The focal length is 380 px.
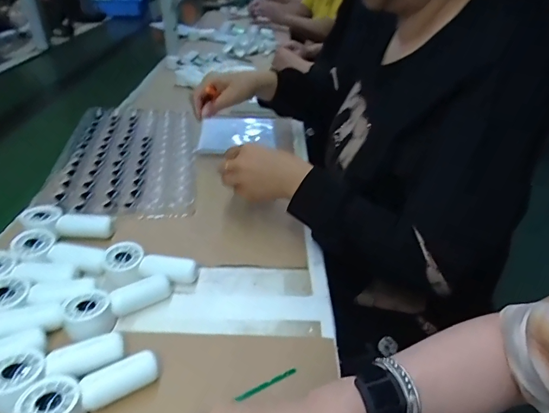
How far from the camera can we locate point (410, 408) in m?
0.30

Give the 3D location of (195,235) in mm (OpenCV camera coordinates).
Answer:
(-121, 44, 592)

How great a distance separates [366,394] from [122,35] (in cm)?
207.3

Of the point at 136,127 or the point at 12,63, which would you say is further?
the point at 12,63

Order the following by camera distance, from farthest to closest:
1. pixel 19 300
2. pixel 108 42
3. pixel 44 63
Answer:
1. pixel 108 42
2. pixel 44 63
3. pixel 19 300

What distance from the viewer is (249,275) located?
498 millimetres

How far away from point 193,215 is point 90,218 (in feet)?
0.46

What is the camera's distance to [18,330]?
380mm

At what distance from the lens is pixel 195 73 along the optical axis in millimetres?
1052

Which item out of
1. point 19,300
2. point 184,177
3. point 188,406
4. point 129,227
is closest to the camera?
point 188,406

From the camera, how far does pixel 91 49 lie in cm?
179.8

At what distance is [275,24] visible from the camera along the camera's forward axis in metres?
1.78

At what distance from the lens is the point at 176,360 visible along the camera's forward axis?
0.40m

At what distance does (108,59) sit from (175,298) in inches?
69.69

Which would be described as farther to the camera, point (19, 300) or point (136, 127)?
point (136, 127)

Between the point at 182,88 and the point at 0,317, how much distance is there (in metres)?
0.79

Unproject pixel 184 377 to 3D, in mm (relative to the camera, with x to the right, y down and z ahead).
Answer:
(-91, 174, 387)

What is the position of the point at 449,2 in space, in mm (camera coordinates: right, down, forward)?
(242, -280, 527)

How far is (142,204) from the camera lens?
1.966 feet

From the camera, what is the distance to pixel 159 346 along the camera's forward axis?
40.3cm

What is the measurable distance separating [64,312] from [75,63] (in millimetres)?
1537

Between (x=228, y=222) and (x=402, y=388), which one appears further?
(x=228, y=222)

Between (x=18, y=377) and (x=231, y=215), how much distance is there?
328 mm
